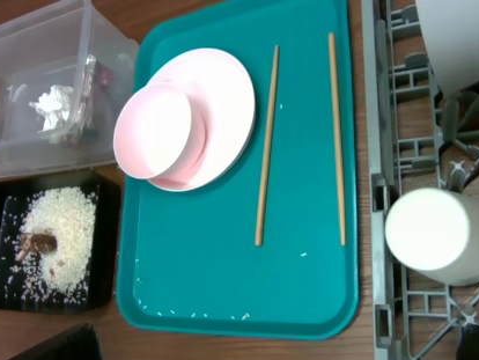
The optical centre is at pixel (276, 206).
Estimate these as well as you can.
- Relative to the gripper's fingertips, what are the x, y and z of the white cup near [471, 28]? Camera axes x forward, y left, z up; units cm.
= 11.7, -11.1, 13.6
